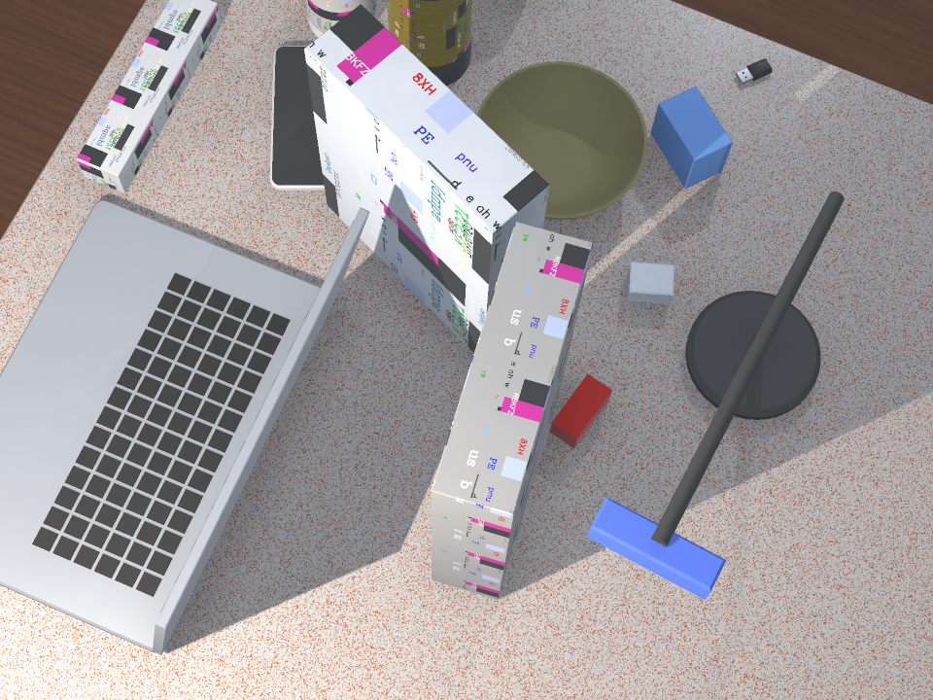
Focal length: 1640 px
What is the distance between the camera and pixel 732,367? about 1.41m
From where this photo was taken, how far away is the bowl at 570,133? about 1.50m
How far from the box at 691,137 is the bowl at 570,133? about 0.12m
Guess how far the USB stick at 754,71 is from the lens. about 1.52m
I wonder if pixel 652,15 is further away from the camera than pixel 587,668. yep
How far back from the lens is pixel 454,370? about 1.42m
